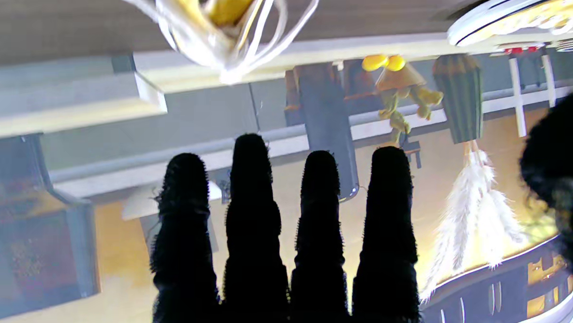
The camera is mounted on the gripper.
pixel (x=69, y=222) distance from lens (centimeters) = 37
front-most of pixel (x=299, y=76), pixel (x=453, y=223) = pixel (x=299, y=76)
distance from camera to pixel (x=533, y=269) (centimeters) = 63
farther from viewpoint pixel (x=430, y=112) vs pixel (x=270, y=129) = pixel (x=430, y=112)
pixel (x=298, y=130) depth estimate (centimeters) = 47
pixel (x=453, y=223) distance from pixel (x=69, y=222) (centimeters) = 69
